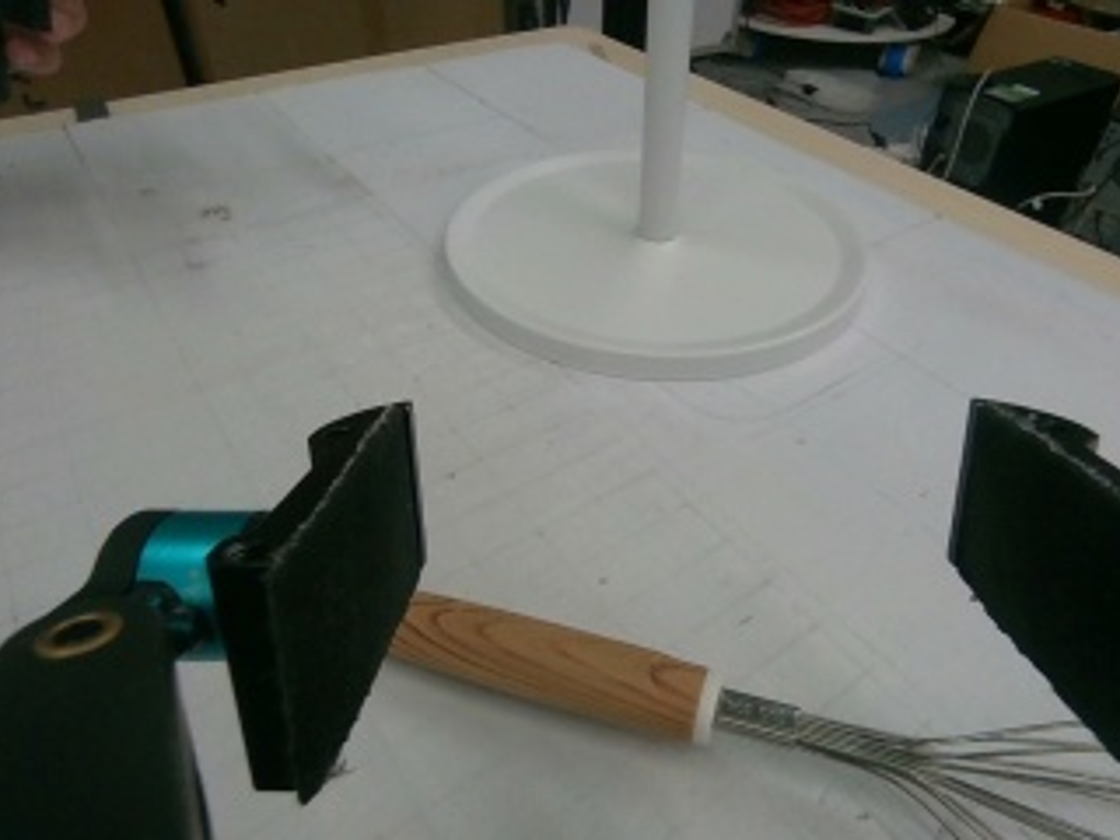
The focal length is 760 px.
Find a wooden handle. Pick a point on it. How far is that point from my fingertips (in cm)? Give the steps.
Where the fingertips would meet: at (668, 463), depth ≈ 11.2 cm
Wooden handle: at (540, 659), depth ≈ 19.0 cm
Forward = object depth - fingertip depth = 19.0 - 11.2 = 7.8 cm
Right of the fingertips ≈ -2.6 cm
Down from the fingertips ≈ 5.4 cm
Distance = sqrt(forward^2 + right^2 + down^2) = sqrt(7.8^2 + (-2.6)^2 + 5.4^2) = 9.8 cm
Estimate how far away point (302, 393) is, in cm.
29.4
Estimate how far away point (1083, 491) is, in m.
0.078
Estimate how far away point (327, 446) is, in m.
0.087
